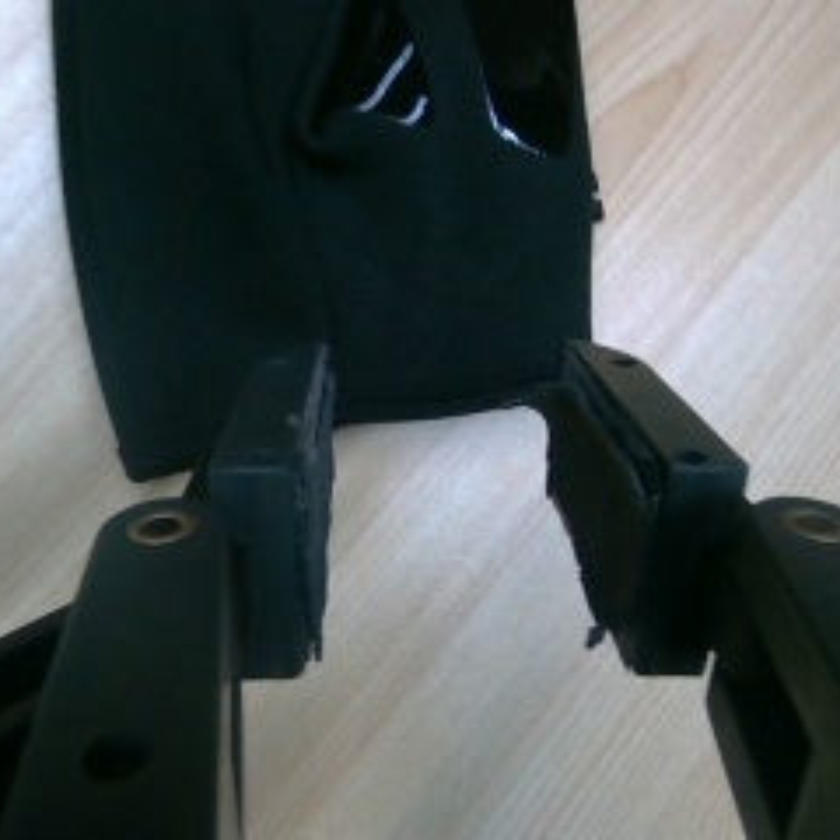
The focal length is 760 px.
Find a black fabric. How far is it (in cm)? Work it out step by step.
Position in the image: (327, 166)
Edges: (74, 241), (588, 207)
Size in pixels = √((588 − 74)² + (241 − 207)²) = 515 px
Real size ≈ 9.9 cm
Depth = focal length × real size ÷ size in pixels = 760 × 9.9 ÷ 515 = 14.6 cm
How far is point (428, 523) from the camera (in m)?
0.15
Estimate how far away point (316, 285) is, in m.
0.14
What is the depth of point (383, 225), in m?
0.14
